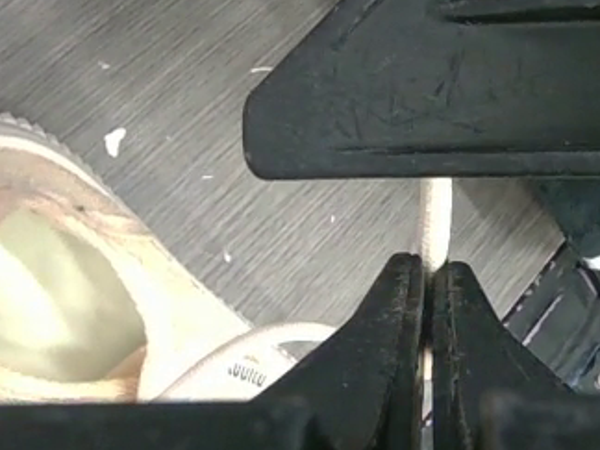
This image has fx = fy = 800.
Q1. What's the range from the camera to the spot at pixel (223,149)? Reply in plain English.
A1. About 32.4 centimetres.

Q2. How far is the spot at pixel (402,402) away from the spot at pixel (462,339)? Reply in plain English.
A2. Somewhere around 1.8 centimetres.

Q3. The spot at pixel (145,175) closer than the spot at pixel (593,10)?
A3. no

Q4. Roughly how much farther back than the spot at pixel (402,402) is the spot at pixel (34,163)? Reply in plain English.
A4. Close to 16.0 centimetres.

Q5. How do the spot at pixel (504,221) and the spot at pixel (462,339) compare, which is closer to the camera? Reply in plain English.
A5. The spot at pixel (462,339), I think.

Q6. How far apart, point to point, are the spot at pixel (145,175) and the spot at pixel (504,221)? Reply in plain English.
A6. Estimated: 18.1 centimetres.

